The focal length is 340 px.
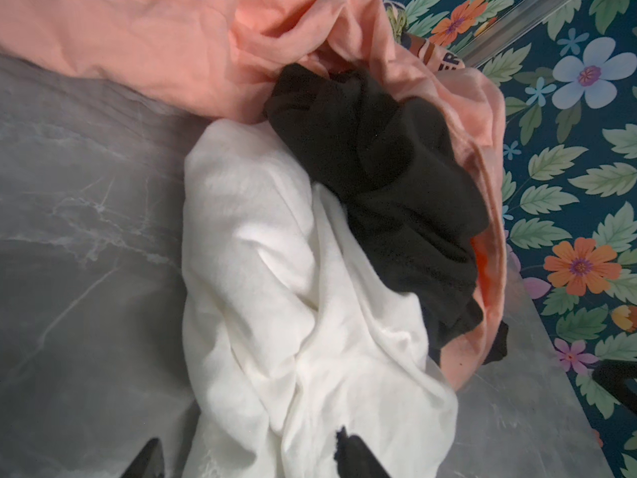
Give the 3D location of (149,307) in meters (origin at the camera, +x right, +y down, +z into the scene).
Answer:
(-0.078, 0.029, 0.141)

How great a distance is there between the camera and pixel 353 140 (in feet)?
0.58

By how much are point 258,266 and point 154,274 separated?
0.05 m

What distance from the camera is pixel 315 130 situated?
7.03 inches

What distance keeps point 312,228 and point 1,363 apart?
13.7cm

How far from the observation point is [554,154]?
0.62m

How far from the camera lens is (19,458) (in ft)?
0.30

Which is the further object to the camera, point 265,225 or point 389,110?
point 389,110

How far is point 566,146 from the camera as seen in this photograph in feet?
2.01

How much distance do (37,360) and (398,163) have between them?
0.16 metres

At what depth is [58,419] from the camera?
10.2 centimetres

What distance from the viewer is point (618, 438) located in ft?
2.04

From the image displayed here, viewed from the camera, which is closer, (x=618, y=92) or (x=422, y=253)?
(x=422, y=253)

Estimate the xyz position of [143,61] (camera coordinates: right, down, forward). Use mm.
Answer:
(-84, -79, 153)

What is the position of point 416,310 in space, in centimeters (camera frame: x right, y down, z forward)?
(4.4, 3.2, 16.8)

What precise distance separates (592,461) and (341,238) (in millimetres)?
590

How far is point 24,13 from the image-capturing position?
123 millimetres

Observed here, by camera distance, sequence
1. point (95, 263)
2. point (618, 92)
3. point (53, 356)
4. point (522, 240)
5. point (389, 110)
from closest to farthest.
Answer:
point (53, 356) < point (95, 263) < point (389, 110) < point (618, 92) < point (522, 240)

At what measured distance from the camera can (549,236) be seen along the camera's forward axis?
0.64 metres

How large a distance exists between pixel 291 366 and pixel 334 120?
115 millimetres

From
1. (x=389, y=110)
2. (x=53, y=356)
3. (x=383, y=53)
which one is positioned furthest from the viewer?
(x=383, y=53)

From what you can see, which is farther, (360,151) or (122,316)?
(360,151)

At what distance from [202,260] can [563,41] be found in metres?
0.67
